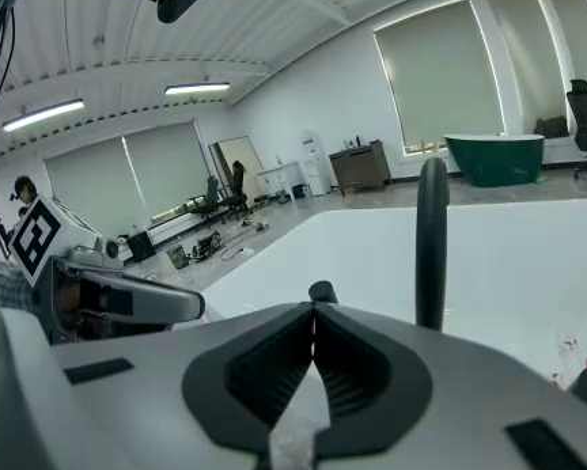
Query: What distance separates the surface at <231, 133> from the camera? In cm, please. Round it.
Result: About 490 cm
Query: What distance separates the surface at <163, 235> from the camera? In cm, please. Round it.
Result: About 424 cm
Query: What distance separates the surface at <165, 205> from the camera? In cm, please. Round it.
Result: About 441 cm
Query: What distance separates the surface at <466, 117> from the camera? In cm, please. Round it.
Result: About 204 cm
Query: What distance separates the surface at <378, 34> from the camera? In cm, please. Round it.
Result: About 212 cm
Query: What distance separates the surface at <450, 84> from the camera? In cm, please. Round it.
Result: About 194 cm
